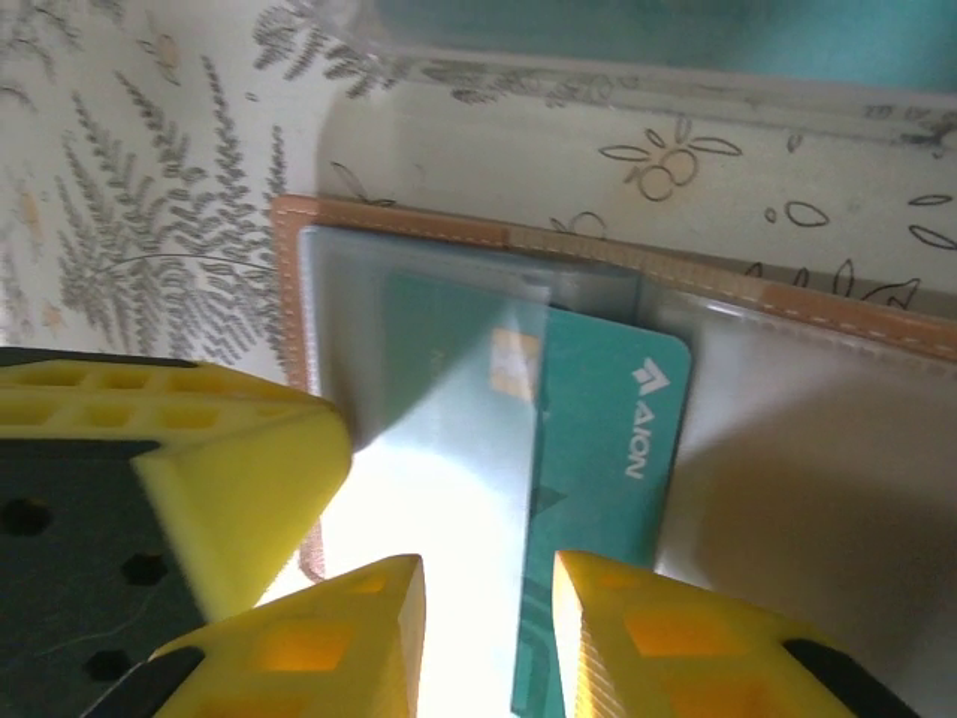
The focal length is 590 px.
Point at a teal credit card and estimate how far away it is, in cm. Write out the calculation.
Location: (613, 449)
Endpoints: (530, 512), (659, 524)
Span in the image = √((659 - 530)² + (524 - 512)²) = 130 px
True span ≈ 2.1 cm
Distance from the camera = focal length · true span / span in the image = 590 · 2.1 / 130 = 9.5 cm
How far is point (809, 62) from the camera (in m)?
0.069
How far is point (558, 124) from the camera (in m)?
0.091
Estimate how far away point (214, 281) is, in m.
0.160
